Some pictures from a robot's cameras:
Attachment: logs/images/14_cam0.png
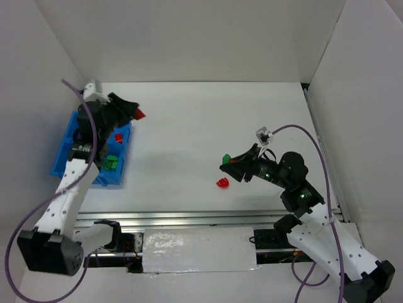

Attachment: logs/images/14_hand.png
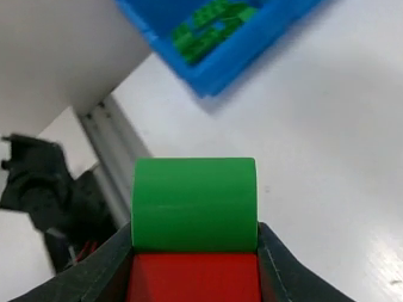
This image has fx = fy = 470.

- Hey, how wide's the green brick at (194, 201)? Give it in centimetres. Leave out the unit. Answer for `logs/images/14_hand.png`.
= 3.2
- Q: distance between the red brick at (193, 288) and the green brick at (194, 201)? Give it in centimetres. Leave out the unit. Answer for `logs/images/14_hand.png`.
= 2.1
